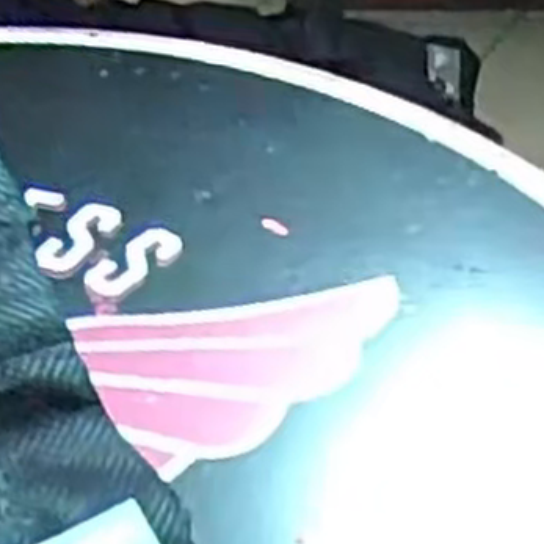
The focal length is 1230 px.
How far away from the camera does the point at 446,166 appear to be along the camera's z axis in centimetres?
71.2

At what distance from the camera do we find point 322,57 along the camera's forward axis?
55.09 inches

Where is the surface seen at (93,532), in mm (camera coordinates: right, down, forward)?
(-77, 112, 527)

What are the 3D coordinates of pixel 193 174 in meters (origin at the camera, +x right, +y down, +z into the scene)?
(-0.046, -0.057, 0.724)

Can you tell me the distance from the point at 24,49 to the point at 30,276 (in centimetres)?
30.5

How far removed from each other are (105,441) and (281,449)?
8.1cm

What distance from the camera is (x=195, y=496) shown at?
1.761ft

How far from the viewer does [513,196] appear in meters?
0.678

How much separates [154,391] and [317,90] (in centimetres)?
28.0

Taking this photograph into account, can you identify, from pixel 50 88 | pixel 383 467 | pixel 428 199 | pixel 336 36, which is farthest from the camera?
pixel 336 36

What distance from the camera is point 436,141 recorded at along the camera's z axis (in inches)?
28.95

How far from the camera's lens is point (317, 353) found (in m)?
0.604

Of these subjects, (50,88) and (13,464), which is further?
(50,88)

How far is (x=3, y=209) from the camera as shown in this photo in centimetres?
64.9

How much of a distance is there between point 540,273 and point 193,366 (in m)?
0.185

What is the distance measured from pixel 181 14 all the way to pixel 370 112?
0.767 metres

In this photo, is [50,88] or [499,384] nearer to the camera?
[499,384]

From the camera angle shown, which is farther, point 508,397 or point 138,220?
point 138,220

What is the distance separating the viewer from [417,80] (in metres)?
1.394

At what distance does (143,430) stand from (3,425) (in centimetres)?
6.4

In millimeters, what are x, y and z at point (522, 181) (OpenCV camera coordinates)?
(140, -51, 690)

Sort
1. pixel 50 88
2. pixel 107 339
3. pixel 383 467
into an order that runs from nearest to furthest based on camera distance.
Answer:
pixel 383 467, pixel 107 339, pixel 50 88

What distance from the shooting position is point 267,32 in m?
1.394
